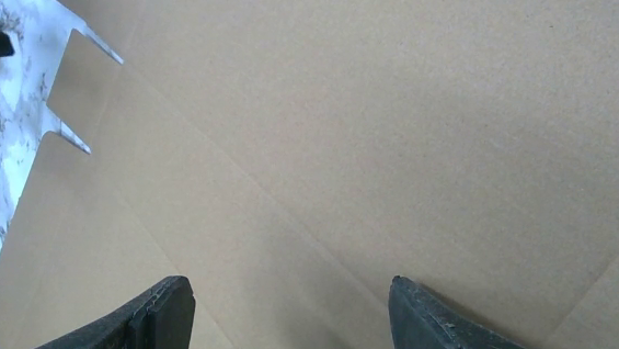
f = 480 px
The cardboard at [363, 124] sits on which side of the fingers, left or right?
right
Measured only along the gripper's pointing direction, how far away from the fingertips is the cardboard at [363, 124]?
about 2.1 in
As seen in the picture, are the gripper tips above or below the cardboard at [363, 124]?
below
